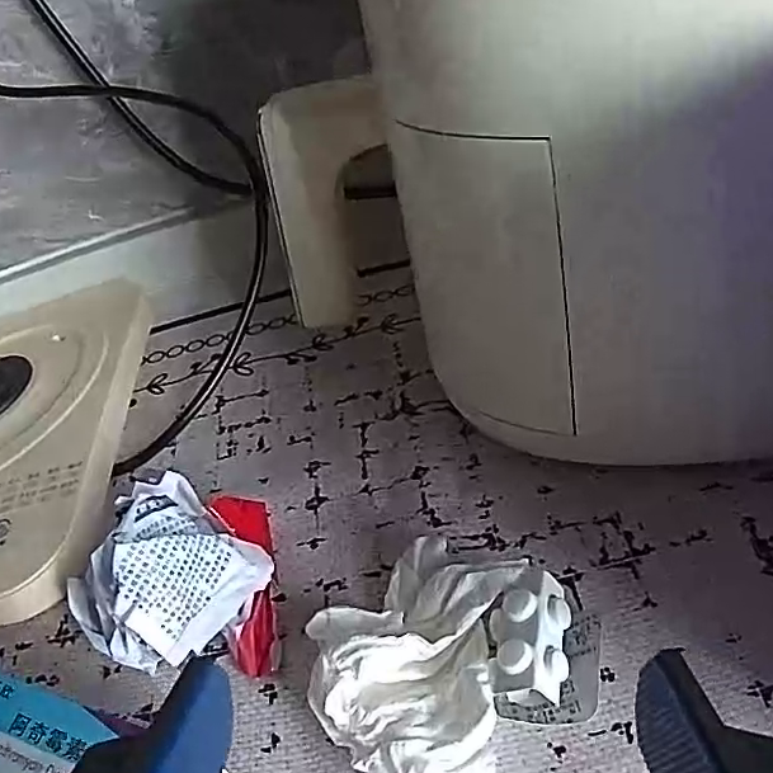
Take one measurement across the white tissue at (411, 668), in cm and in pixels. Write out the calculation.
Real size ≈ 5.2 cm
Edge pixels: (320, 650), (491, 684)
Size in pixels = √((491 - 320)² + (684 - 650)²) = 174 px
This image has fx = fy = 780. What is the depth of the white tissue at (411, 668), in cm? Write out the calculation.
Depth = focal length · real size / size in pixels = 780 · 5.2 / 174 = 23.3 cm
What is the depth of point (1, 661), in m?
0.276
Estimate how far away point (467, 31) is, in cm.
18.3
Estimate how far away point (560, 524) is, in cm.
27.9
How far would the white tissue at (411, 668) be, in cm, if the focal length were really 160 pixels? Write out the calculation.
Depth = focal length · real size / size in pixels = 160 · 5.2 / 174 = 4.8 cm
